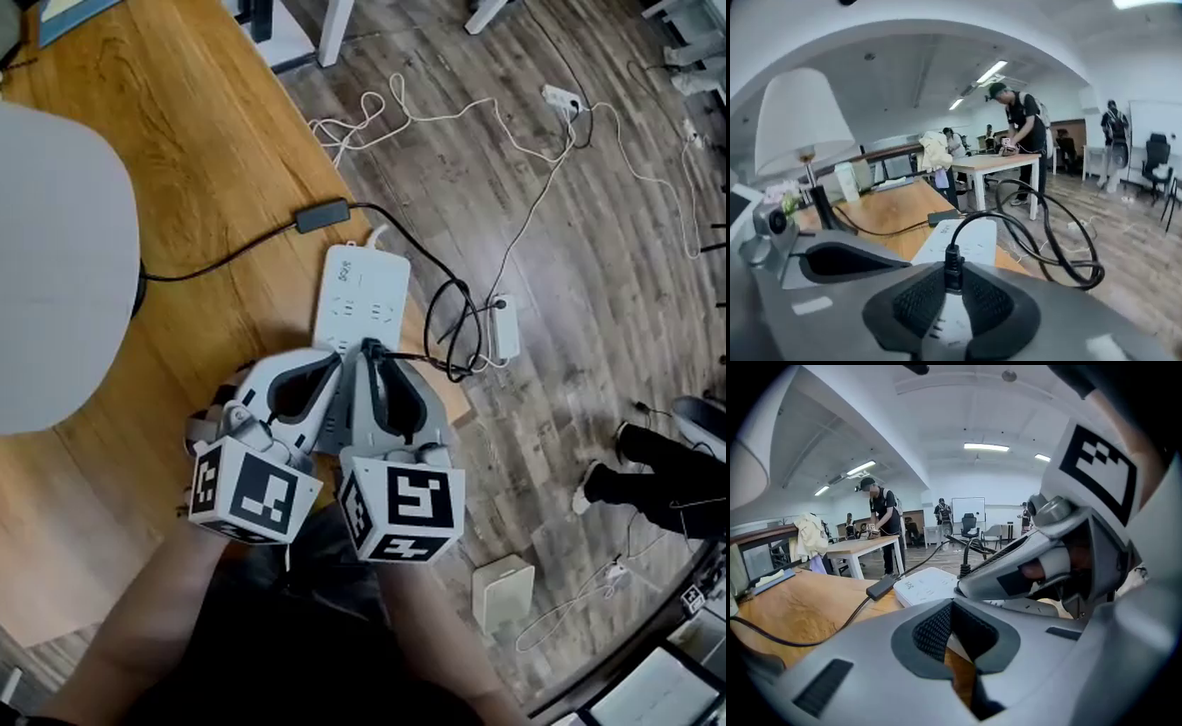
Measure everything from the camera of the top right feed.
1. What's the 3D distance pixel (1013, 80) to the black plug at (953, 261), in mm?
4810 mm.
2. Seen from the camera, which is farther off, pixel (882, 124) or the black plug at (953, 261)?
Pixel (882, 124).
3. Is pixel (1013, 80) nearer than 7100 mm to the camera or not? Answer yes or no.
Yes.
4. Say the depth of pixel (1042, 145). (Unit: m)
1.335 m.
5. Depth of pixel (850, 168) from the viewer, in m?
0.527 m.
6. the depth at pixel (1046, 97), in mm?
3049 mm.
